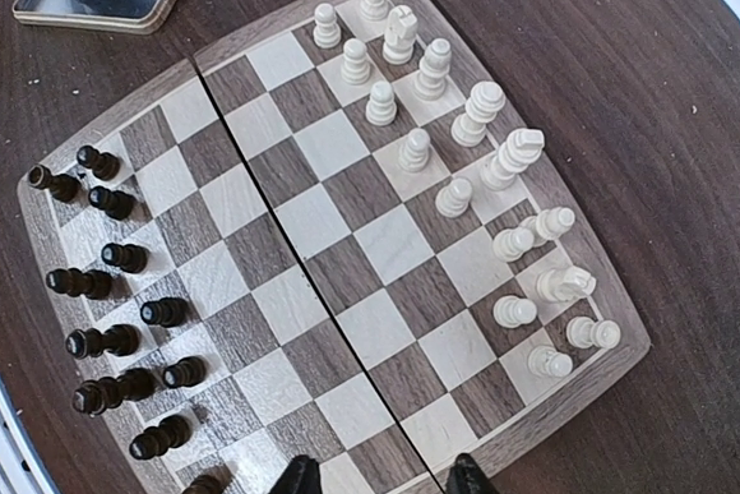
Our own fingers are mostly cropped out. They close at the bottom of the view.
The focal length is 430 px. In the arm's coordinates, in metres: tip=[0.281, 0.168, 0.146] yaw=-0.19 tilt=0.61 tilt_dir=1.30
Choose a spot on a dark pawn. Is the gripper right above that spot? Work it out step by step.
Dark pawn: pixel (64, 187)
Spot straight below the gripper: (369, 398)
Gap right in the picture: about -0.172 m
Gap up in the picture: about 0.107 m
Picture right, in the arm's axes = (cos(yaw), sin(yaw)) = (cos(-0.19), sin(-0.19)) = (0.982, -0.189)
Picture up, in the arm's axes = (-sin(yaw), cos(yaw)) = (0.189, 0.982)
Move = gap right * picture right + gap up * picture up = -0.172 * (0.982, -0.189) + 0.107 * (0.189, 0.982) = (-0.149, 0.138) m
Goal = tip + move = (0.281, 0.168) + (-0.149, 0.138) = (0.132, 0.306) m
Length of the move = sqrt((-0.149)^2 + 0.138^2) = 0.203 m
Lined up (within 0.02 m)? 0.203 >= 0.02, so no
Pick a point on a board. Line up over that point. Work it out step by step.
Board: pixel (341, 299)
Spot straight below the gripper: (369, 398)
Gap right in the picture: about -0.012 m
Gap up in the picture: about 0.049 m
Picture right, in the arm's axes = (cos(yaw), sin(yaw)) = (cos(-0.19), sin(-0.19)) = (0.982, -0.189)
Picture up, in the arm's axes = (-sin(yaw), cos(yaw)) = (0.189, 0.982)
Move = gap right * picture right + gap up * picture up = -0.012 * (0.982, -0.189) + 0.049 * (0.189, 0.982) = (-0.003, 0.050) m
Goal = tip + move = (0.281, 0.168) + (-0.003, 0.050) = (0.278, 0.218) m
Length of the move = sqrt((-0.003)^2 + 0.050^2) = 0.050 m
Lined up before the move (within 0.02 m)? 0.050 >= 0.02, so no
